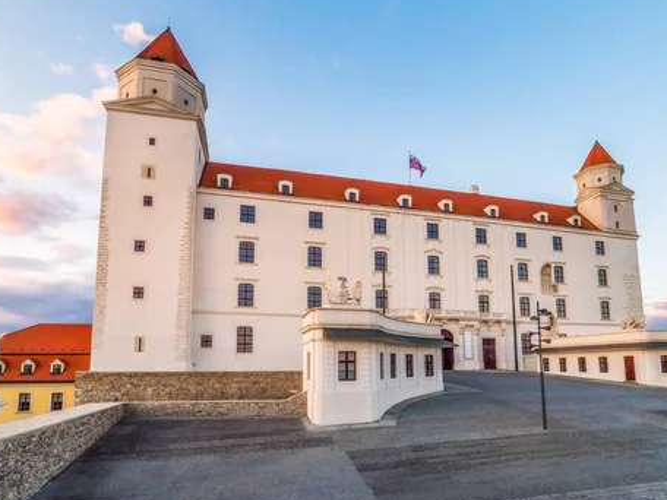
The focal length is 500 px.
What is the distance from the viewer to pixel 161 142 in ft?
110

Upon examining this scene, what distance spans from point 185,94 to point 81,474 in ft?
92.7

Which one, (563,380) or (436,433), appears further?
(563,380)

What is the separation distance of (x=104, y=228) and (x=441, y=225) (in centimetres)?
2502

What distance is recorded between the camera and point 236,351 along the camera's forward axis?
33769 millimetres

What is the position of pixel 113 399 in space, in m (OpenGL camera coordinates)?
(-10.15, -6.92, -23.53)

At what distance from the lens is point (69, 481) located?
41.9ft

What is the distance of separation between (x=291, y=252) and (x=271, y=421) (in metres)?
17.6

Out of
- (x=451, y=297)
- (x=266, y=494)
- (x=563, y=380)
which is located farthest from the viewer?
(x=451, y=297)

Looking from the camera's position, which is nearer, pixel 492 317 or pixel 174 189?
pixel 174 189

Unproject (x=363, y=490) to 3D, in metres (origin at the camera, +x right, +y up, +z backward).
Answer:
(0.70, -5.59, -11.68)

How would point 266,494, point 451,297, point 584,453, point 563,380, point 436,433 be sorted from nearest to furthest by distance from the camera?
point 266,494 < point 584,453 < point 436,433 < point 563,380 < point 451,297

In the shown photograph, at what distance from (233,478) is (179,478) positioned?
1.38m

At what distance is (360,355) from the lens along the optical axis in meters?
20.0

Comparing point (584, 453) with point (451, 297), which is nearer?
point (584, 453)

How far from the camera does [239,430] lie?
18718mm

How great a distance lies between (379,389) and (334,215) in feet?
64.2

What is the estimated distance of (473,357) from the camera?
39390 mm

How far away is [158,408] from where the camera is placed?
21856 millimetres

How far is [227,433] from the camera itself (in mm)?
18274

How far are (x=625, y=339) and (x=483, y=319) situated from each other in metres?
10.9

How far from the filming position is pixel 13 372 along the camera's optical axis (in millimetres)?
36968

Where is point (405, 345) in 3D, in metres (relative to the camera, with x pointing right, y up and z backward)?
(3.49, -4.60, -24.01)
